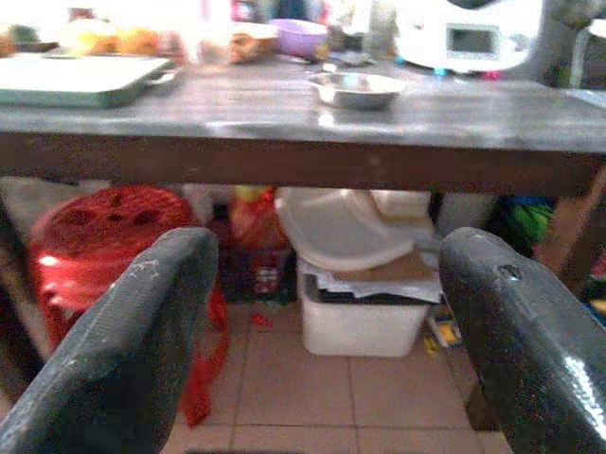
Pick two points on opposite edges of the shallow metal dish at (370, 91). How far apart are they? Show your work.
Actual size ≈ 11.6 cm
Endpoints: (316, 91), (401, 91)
Size in the image = 401 − 316 = 85 px
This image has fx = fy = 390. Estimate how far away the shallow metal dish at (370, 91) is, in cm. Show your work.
Depth = focal length × actual size ÷ size in the image = 390 × 11.6 ÷ 85 = 53.2 cm
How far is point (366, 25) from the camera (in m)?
0.964
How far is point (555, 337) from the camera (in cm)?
5.9
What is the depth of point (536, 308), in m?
0.064
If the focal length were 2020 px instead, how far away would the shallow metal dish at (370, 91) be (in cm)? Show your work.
Depth = focal length × actual size ÷ size in the image = 2020 × 11.6 ÷ 85 = 275.7 cm
